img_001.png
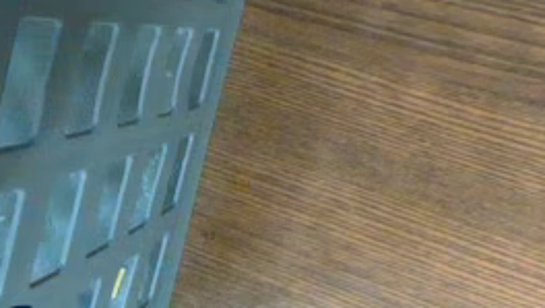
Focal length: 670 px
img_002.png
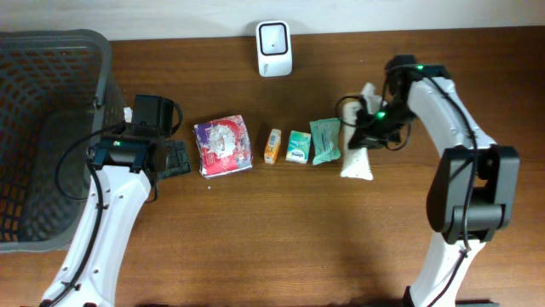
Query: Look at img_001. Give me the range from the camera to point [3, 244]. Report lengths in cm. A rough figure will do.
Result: 16 cm.
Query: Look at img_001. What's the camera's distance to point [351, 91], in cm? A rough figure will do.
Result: 26 cm.
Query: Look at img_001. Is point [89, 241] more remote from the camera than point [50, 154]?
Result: Yes.
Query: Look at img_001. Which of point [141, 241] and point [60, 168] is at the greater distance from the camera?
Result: Point [141, 241].
